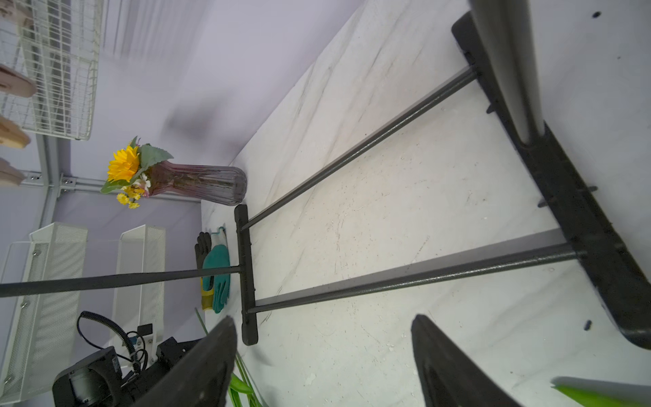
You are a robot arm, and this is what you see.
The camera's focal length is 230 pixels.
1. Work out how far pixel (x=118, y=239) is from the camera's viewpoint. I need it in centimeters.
71.0 cm.
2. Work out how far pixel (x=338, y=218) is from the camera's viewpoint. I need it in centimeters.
38.7 cm.
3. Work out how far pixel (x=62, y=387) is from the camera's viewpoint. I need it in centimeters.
32.1 cm.
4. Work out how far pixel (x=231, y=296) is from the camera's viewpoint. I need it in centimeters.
63.1 cm.
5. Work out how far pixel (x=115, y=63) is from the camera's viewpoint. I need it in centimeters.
42.8 cm.
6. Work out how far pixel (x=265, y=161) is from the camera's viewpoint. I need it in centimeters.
57.4 cm.
